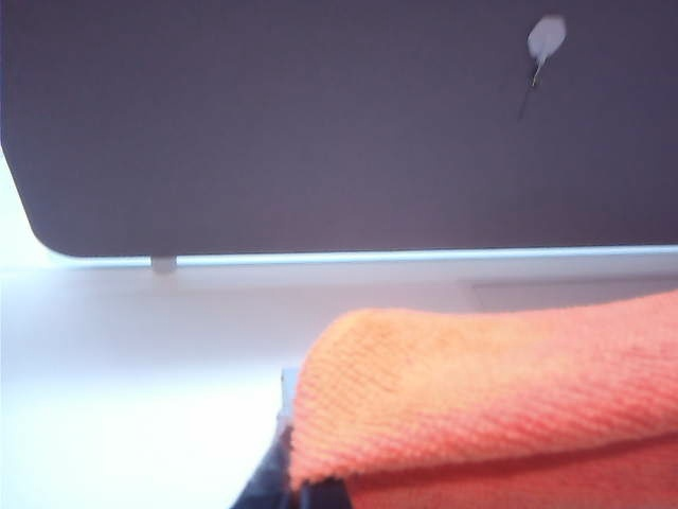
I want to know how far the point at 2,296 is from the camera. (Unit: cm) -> About 43.0 cm from the camera.
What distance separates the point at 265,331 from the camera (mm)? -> It's about 440 mm away.
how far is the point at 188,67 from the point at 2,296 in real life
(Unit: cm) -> Roughly 27.1 cm in a straight line.
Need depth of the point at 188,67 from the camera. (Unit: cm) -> Roughly 34.8 cm from the viewpoint.
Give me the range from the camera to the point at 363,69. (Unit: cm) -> The depth is 37.3 cm.
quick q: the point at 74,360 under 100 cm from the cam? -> yes
